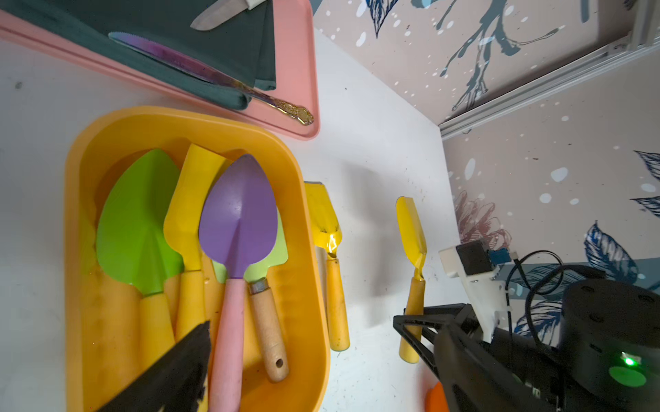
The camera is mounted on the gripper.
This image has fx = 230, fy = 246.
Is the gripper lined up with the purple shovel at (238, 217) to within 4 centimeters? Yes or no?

no

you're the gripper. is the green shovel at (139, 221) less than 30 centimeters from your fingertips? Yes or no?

yes

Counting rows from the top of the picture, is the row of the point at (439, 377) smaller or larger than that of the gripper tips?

larger

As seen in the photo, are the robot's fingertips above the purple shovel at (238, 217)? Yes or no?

no

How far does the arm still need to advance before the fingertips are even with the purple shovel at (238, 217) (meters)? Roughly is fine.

0.13

